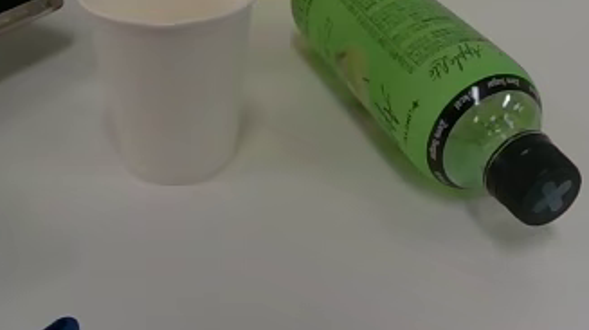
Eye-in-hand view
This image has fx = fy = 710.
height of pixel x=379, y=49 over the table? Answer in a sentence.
Relative to the table, the height of pixel x=379, y=49 is 0.051 m.

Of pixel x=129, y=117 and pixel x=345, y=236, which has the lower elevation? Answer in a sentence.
Of pixel x=129, y=117 and pixel x=345, y=236, pixel x=345, y=236 is lower.

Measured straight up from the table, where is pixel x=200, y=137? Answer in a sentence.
Relative to the table, the height of pixel x=200, y=137 is 0.025 m.

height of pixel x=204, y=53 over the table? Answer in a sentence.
Measured up from the table, pixel x=204, y=53 is at 0.067 m.

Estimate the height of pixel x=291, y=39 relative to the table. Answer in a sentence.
Pixel x=291, y=39 is 0.000 m above the table.

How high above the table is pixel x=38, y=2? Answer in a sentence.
Measured up from the table, pixel x=38, y=2 is at 0.043 m.

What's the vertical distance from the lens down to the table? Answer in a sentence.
The lens's height over the table is 0.194 m.

